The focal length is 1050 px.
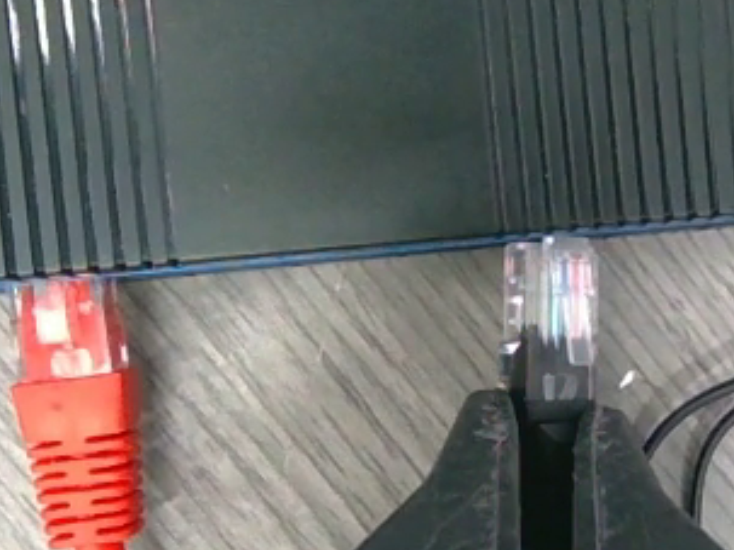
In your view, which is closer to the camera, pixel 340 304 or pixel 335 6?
pixel 335 6

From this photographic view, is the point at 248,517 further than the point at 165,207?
Yes

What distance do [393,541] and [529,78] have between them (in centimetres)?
6.1

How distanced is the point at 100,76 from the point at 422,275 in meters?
0.050

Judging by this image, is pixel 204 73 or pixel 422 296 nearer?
pixel 204 73

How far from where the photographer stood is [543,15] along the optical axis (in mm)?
128

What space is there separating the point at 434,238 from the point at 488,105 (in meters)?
0.018

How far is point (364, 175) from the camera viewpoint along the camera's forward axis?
5.08 inches

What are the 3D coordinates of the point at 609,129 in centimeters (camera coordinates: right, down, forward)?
(3.0, -1.8, 12.7)

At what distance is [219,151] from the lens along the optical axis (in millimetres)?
130

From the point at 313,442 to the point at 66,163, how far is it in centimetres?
5.1

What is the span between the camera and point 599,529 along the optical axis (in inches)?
3.65

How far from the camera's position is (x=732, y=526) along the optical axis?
15.1 cm

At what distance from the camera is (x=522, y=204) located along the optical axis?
0.128 m

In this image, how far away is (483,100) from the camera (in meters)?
0.128

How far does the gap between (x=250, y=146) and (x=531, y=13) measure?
0.123 ft

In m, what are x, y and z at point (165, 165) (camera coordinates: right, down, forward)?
(-0.023, -0.013, 0.130)

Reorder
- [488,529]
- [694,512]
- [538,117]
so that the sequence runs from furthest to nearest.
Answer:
[694,512] > [538,117] > [488,529]

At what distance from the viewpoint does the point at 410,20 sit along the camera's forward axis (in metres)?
0.129

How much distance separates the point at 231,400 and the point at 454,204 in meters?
0.048

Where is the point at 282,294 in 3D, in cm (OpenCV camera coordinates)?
(-1.1, 0.3, 15.5)

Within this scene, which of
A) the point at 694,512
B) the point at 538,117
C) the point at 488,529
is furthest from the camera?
the point at 694,512

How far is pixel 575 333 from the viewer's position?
0.128 m
